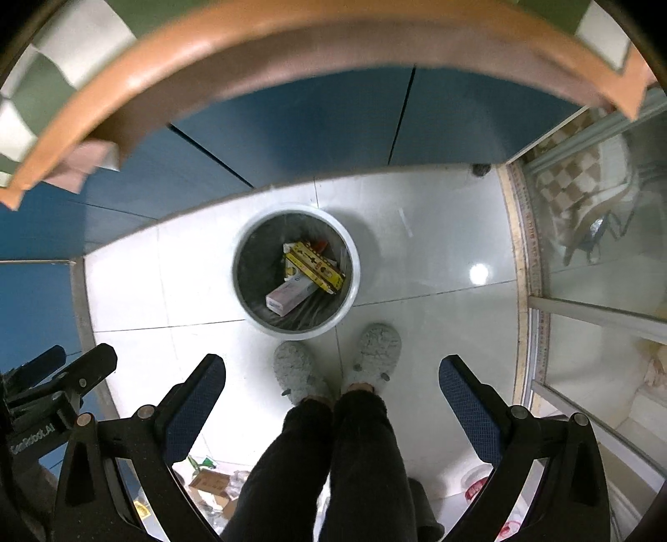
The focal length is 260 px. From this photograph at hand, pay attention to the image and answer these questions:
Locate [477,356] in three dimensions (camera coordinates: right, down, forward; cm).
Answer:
(46.6, 23.0, 71.1)

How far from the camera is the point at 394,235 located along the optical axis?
0.71 meters

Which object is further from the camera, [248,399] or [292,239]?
[248,399]

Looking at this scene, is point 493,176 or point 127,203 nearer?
point 127,203

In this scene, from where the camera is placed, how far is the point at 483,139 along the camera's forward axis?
422 mm

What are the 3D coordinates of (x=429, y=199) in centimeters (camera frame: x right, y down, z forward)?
(28.9, -25.2, 69.6)

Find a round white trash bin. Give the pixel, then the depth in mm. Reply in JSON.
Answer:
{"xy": [352, 267], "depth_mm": 450}

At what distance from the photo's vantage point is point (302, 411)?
0.58m

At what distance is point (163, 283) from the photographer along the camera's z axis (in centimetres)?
79.0

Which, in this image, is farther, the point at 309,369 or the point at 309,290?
the point at 309,369

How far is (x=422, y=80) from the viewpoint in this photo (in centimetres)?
24.5

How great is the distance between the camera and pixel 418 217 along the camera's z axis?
703 mm

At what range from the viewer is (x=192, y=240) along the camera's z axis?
2.523 ft

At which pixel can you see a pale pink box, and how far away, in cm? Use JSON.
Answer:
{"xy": [289, 294], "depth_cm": 54.7}

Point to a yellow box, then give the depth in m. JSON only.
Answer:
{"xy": [315, 267], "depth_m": 0.585}

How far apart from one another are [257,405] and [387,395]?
0.43m

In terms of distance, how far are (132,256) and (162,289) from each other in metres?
0.23

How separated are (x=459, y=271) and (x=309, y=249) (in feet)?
1.46

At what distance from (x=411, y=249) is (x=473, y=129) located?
389 mm

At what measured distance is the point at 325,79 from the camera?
0.24 m
